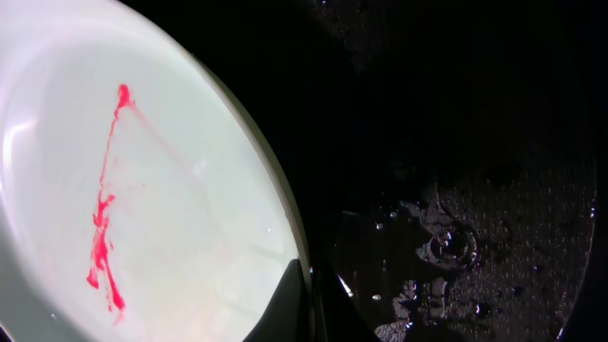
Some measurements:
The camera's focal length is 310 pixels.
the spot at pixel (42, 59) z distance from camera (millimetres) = 135
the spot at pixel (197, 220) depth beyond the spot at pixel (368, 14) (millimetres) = 31
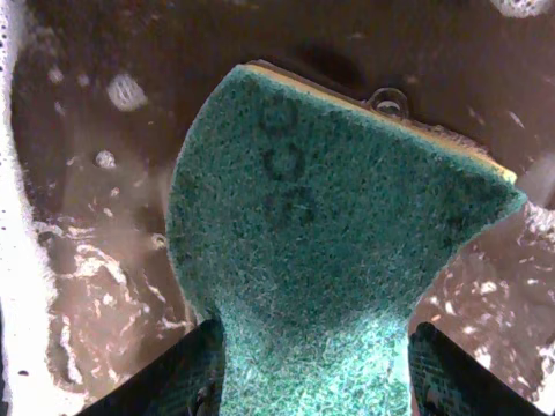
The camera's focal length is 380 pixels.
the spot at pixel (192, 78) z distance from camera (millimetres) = 91
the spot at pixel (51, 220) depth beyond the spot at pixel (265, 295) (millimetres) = 22
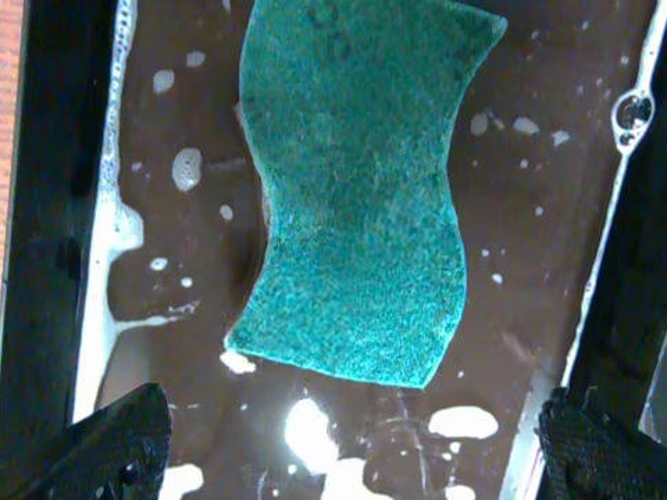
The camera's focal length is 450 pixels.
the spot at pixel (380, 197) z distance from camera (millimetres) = 154
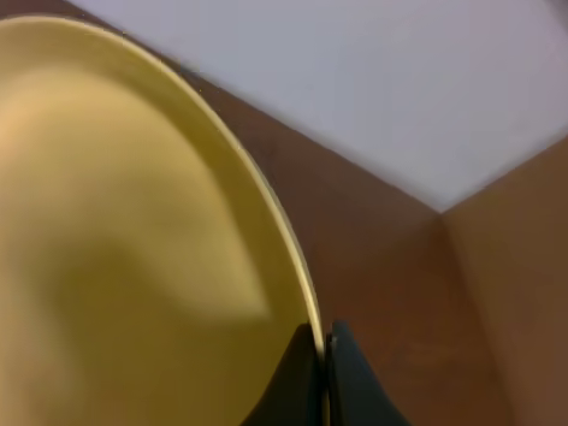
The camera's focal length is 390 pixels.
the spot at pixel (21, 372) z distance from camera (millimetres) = 148
